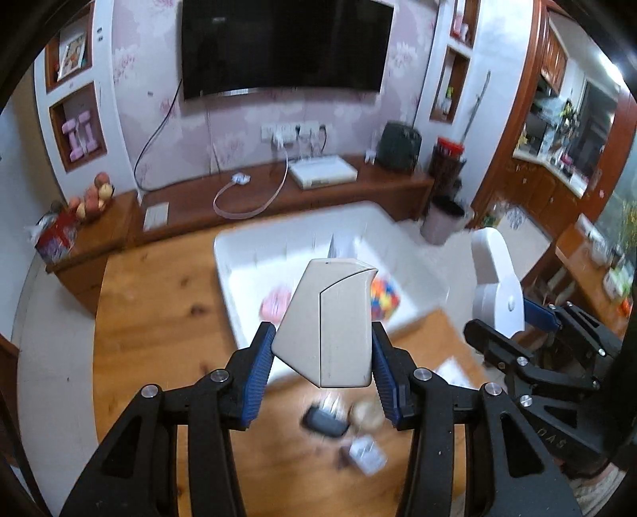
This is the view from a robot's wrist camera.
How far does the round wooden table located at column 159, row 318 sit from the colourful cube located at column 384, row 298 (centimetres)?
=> 36.9 centimetres
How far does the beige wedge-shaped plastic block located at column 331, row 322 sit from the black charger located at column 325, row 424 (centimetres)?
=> 23.4 centimetres
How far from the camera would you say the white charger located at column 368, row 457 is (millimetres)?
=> 207 millimetres
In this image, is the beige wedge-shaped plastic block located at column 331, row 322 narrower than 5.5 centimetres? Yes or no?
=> yes
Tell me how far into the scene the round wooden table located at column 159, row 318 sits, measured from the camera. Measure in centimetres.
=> 34.4 centimetres
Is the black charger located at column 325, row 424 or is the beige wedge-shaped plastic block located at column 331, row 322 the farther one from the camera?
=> the black charger
